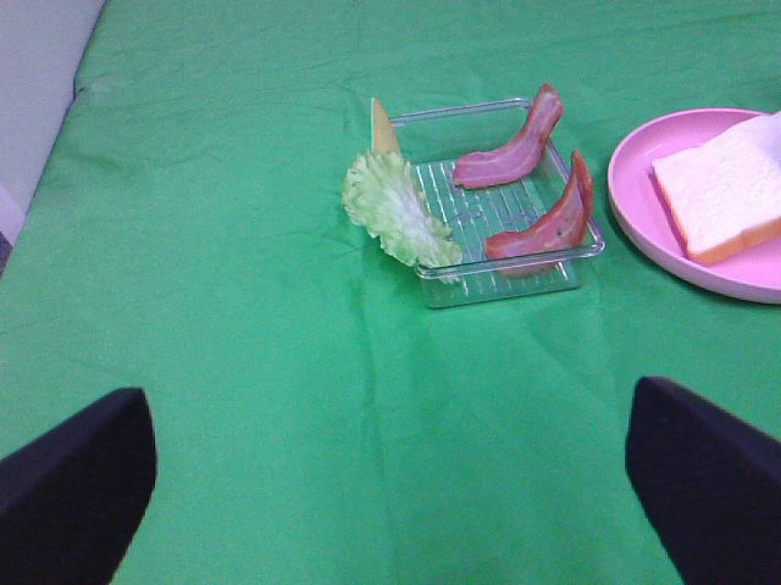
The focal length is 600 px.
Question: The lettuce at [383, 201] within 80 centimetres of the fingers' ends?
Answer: Yes.

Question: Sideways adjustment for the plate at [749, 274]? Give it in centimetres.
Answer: 27.1 centimetres to the right to line up with the plate at [749, 274].

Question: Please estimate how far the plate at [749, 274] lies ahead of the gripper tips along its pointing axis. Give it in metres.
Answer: 0.311 metres or so.

